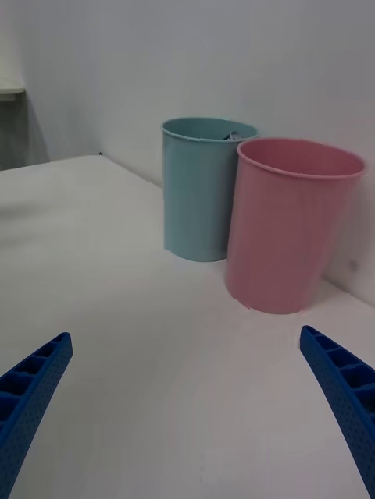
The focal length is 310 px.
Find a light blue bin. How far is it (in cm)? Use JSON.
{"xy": [198, 172], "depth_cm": 46.8}
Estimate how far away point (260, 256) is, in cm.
41.8
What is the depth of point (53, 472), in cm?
28.3
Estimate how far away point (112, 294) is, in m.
0.485
